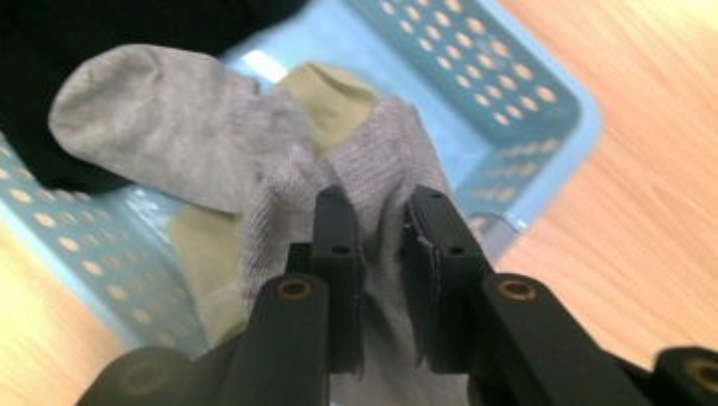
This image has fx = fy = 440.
The yellow sock at x=326, y=93 farther than the basket at x=535, y=103 by?
1) 4 cm
2) 6 cm
3) 13 cm
4) 9 cm
Answer:
1)
How far does the black sock at x=85, y=13 lie from the point of view of this shot?
1) 24 cm
2) 56 cm
3) 16 cm
4) 37 cm
Answer:
1)
I want the depth gap: how far behind the spot at pixel x=447, y=234 is the grey sock at x=155, y=123?
1) 24 cm
2) 16 cm
Answer:
2)
